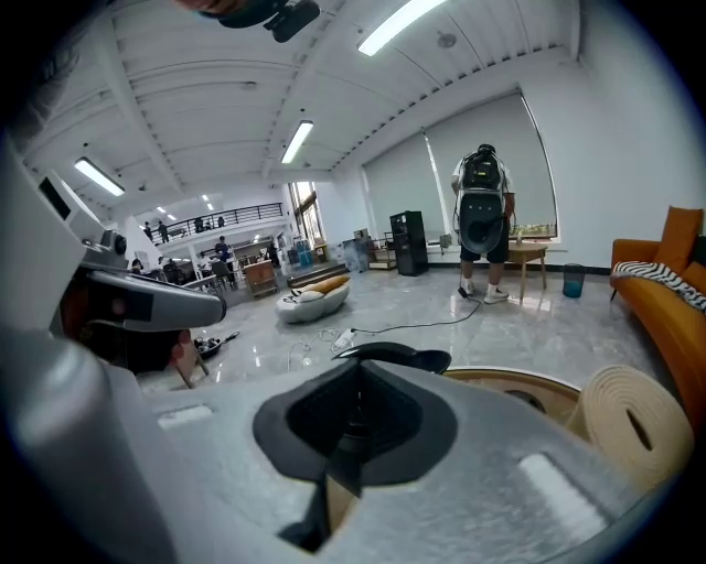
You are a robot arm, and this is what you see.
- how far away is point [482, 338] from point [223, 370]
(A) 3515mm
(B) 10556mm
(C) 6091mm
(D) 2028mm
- D
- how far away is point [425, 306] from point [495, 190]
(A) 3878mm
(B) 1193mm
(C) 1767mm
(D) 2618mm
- B
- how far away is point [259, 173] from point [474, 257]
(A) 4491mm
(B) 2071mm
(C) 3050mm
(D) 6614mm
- A
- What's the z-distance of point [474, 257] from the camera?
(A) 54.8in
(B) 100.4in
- A
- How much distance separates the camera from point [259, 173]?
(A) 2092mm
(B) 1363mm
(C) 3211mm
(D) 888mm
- C
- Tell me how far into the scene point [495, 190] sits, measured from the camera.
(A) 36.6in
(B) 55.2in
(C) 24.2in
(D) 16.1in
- A
